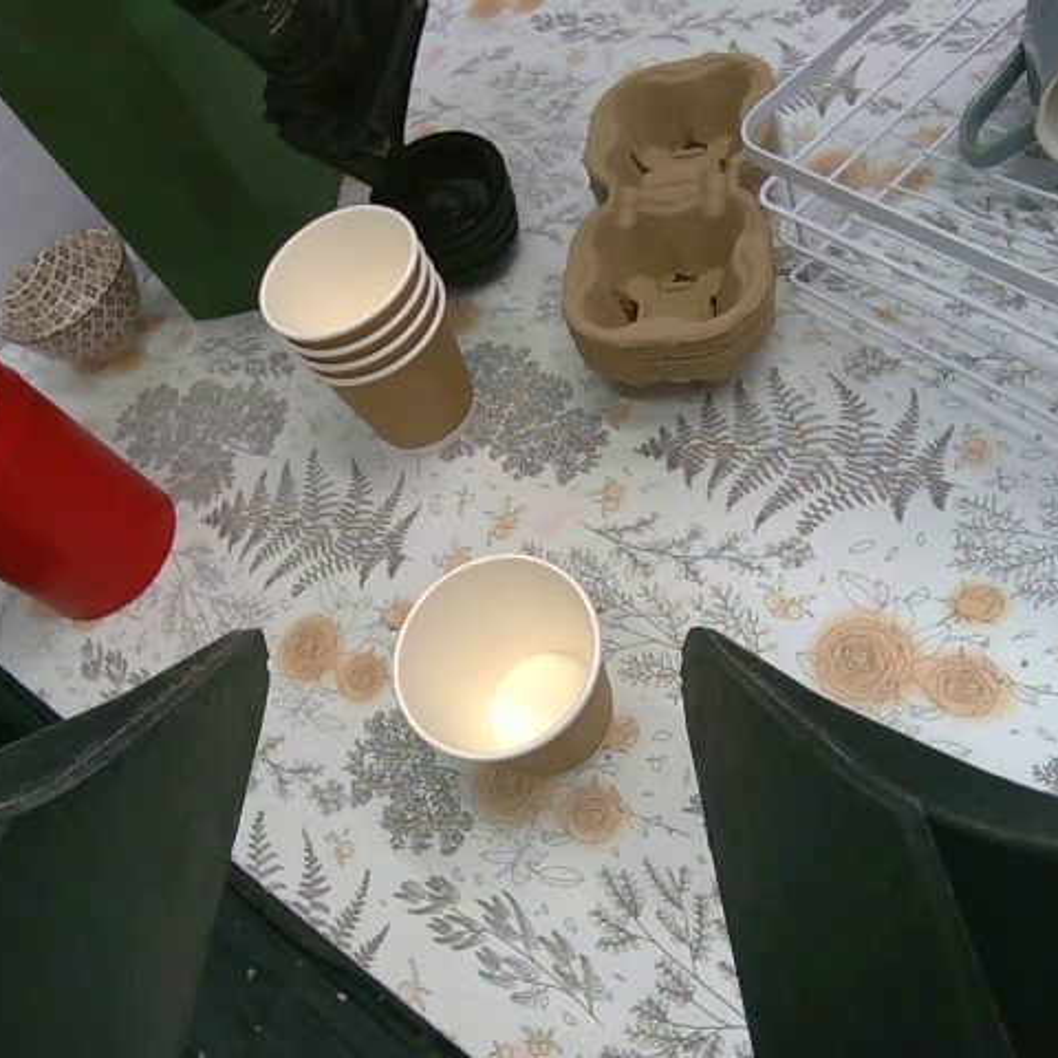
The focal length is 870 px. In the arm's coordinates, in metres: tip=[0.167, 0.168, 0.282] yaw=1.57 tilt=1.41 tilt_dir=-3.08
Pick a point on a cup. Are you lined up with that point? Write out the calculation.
Cup: at (501, 673)
Going straight down, the gripper lands at: (694, 884)
Offset right in the picture ~ -0.083 m
Offset up in the picture ~ 0.103 m
Picture right, in the arm's axes = (cos(yaw), sin(yaw)) = (cos(1.57), sin(1.57)) = (0.001, 1.000)
Picture up, in the arm's axes = (-sin(yaw), cos(yaw)) = (-1.000, 0.001)
Move = offset right * picture right + offset up * picture up = -0.083 * (0.001, 1.000) + 0.103 * (-1.000, 0.001) = (-0.103, -0.083) m
Goal = tip + move = (0.167, 0.168) + (-0.103, -0.083) = (0.064, 0.085) m
Distance to move = sqrt((-0.103)**2 + (-0.083)**2) = 0.132 m
Lined up (within 0.02 m)? 0.132 >= 0.02, so no
